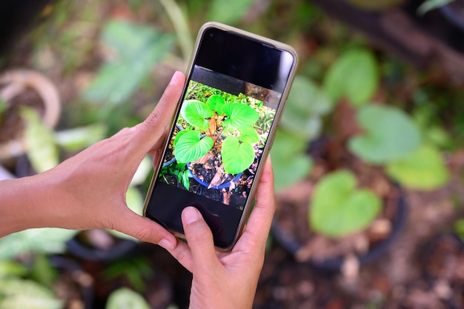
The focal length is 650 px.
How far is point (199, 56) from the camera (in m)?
0.47
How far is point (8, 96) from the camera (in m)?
0.66
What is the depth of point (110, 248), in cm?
61.7
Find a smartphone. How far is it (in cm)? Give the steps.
Position in the image: (221, 131)
Opposite edges: (184, 238), (253, 35)
Size in pixels = sqrt((253 - 184)**2 + (238 - 35)**2) = 214 px
True size ~ 15.3 cm
Depth = focal length * true size / size in pixels = 650 * 15.3 / 214 = 46.5 cm
